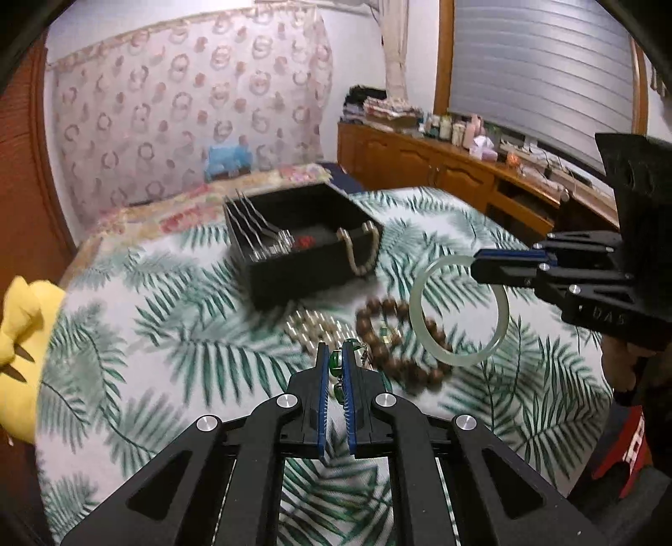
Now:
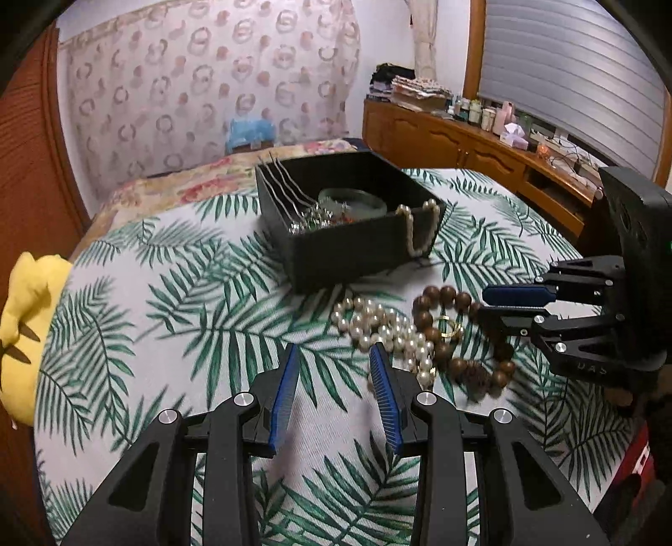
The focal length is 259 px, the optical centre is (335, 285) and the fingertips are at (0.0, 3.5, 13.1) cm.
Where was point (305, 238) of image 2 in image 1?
[258, 265]
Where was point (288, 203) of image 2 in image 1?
[251, 234]
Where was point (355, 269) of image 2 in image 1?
[307, 287]
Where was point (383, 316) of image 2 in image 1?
[326, 326]
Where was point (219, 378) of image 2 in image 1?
[195, 381]
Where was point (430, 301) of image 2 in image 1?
[370, 311]
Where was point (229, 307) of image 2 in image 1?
[203, 323]
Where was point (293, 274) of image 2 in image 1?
[253, 294]
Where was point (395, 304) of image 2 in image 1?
[340, 315]
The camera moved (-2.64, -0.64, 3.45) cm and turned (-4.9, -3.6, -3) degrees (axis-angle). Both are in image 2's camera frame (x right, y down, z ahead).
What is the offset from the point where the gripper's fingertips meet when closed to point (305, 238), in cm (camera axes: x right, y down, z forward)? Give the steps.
Match in image 1: (258, 265)
Lens distortion: too large to triangulate
Depth ≈ 15.2 cm
Right of the camera = (x - centre x) × depth / focal length = (305 - 335) × 15.2 / 259 = -1.8 cm
Down from the camera = (y - centre y) × depth / focal length = (238 - 285) × 15.2 / 259 = -2.8 cm
From the fingertips = (right, down, depth) - fingertips = (-1.8, -2.8, 15.2) - (0.0, 3.5, 13.1) = (-1.8, -6.3, 2.1) cm
Between the fingers? no
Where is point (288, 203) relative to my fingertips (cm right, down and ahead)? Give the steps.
Match in image 1: (251, 234)
Lens distortion: too large to triangulate
Depth ≈ 23.4 cm
Right of the camera ≈ -4.5 cm
Down from the camera ≈ -7.9 cm
From the fingertips = (right, down, depth) - fingertips = (-4.5, -7.9, 23.4) - (0.0, 3.5, 13.1) = (-4.5, -11.4, 10.3) cm
Between the fingers? no
